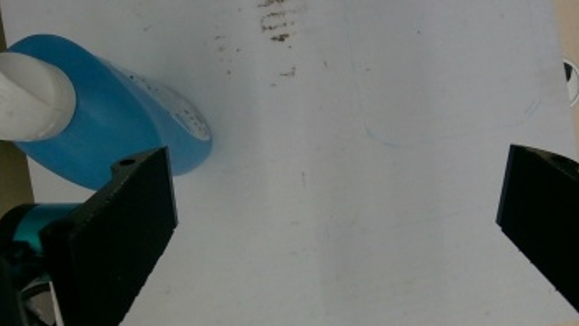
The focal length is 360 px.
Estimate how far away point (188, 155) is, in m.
0.24
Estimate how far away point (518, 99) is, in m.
0.34
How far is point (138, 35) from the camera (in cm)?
32.0
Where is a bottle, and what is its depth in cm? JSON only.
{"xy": [50, 99], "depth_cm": 13.1}
